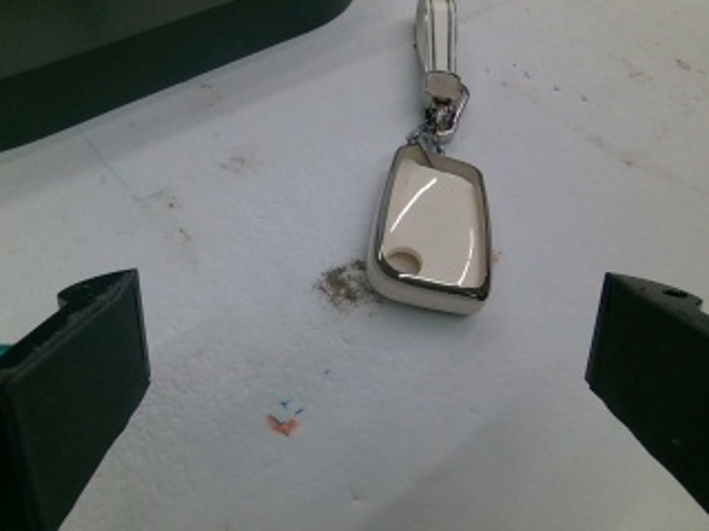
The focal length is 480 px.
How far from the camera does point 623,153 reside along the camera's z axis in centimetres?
22.7

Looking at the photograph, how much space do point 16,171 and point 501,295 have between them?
19.5 cm

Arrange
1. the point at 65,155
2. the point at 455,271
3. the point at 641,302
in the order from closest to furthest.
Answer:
the point at 641,302
the point at 455,271
the point at 65,155

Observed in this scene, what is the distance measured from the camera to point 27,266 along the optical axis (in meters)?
0.159

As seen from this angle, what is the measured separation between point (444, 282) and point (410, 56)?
150 mm

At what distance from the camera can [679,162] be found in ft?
0.749

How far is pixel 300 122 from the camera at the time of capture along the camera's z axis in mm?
217

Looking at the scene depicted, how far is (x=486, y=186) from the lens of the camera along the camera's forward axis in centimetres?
20.6

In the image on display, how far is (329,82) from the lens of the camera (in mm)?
236

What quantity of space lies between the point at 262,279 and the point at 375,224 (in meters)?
0.045

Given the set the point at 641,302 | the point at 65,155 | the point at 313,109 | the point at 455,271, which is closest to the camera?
the point at 641,302

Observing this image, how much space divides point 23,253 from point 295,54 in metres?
0.161

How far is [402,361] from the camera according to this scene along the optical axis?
0.157 metres

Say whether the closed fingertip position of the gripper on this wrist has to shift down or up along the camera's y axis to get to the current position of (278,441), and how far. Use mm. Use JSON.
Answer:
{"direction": "down", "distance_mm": 45}

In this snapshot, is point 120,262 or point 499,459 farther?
point 120,262

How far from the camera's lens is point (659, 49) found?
28.3cm

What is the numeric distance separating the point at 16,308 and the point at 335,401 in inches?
4.31

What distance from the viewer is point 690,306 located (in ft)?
0.278

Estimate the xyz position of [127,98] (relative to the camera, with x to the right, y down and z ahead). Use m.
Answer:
(-0.103, -0.076, 0.209)

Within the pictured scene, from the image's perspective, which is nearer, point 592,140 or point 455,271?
point 455,271

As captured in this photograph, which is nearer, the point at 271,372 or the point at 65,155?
the point at 271,372

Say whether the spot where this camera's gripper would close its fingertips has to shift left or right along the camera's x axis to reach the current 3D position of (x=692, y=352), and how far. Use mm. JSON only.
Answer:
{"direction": "right", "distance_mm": 50}

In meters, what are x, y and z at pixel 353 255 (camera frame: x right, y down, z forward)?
(-0.001, -0.004, 0.178)

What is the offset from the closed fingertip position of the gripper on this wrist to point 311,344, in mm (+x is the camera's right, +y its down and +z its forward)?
(-16, 19, 43)

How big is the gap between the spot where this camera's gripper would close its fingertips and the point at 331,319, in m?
0.052

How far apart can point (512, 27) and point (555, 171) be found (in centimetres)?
11.6

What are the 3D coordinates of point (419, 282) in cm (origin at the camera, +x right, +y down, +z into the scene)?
(2.1, 0.5, 16.0)
